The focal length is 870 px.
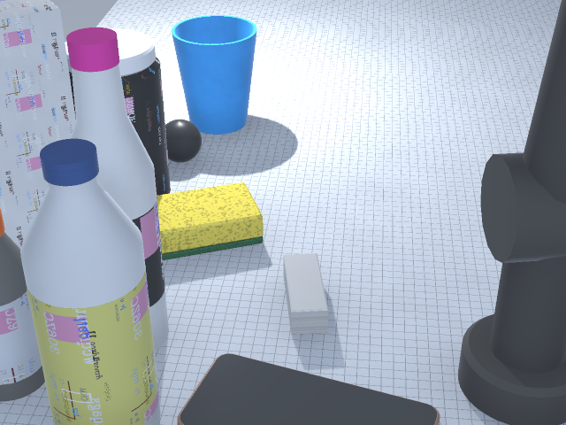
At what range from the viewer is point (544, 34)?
117.2 cm

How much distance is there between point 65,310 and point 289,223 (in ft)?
1.053

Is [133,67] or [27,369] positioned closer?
[27,369]

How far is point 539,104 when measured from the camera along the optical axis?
1.559 ft

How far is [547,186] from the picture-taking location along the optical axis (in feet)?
1.600

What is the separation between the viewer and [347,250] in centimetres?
74.1

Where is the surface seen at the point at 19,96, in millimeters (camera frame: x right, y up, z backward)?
(-195, 85, -644)

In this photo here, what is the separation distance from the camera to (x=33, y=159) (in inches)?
26.50

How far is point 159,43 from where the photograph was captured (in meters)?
1.147

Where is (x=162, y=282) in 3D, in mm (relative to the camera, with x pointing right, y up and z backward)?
(-86, -49, -618)

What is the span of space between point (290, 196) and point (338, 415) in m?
0.292

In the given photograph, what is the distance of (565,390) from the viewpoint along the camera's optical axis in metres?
0.550

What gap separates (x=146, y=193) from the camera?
0.569 meters

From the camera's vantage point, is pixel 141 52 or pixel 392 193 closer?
pixel 141 52

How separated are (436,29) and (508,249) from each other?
0.741 m

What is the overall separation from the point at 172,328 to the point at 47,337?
0.159 m
